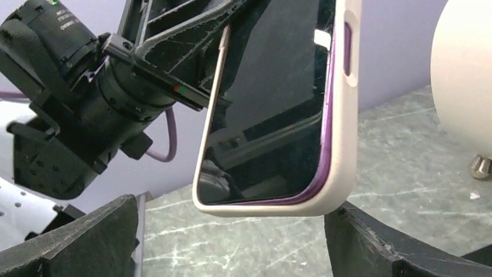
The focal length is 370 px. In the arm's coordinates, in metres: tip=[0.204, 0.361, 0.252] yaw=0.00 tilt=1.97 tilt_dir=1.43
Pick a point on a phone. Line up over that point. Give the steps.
Phone: pixel (277, 149)
Spot straight below the gripper: (231, 203)
Error right in the picture ≈ 0.025 m
Error up in the picture ≈ -0.014 m (measured parallel to the ground, though from here the point appears above the landing spot)
Picture right, in the arm's axes = (cos(yaw), sin(yaw)) = (cos(0.00), sin(0.00)) = (1.000, 0.000)
Picture up, in the arm's axes = (-sin(yaw), cos(yaw)) = (0.000, 1.000)
Move = error right * picture right + error up * picture up = 0.025 * (1.000, 0.000) + (-0.014) * (0.000, 1.000) = (0.025, -0.014) m
Goal = tip + move = (0.204, 0.361) + (0.025, -0.014) = (0.229, 0.347) m
Distance to move = sqrt(0.025^2 + (-0.014)^2) = 0.029 m
Lined up to begin with (within 0.02 m)? 0.029 >= 0.02, so no
